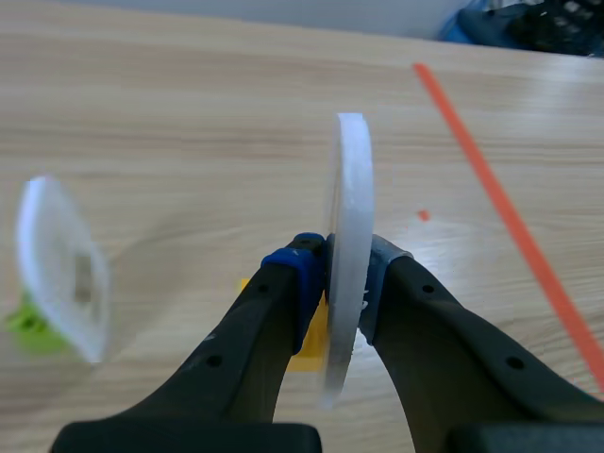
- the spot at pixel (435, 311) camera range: 10.1 centimeters
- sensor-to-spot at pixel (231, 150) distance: 30.7 centimeters
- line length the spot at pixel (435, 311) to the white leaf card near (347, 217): 3.5 centimeters
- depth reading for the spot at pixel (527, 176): 36.1 centimeters
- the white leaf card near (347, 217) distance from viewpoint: 10.2 centimeters
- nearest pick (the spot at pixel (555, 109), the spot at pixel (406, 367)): the spot at pixel (406, 367)
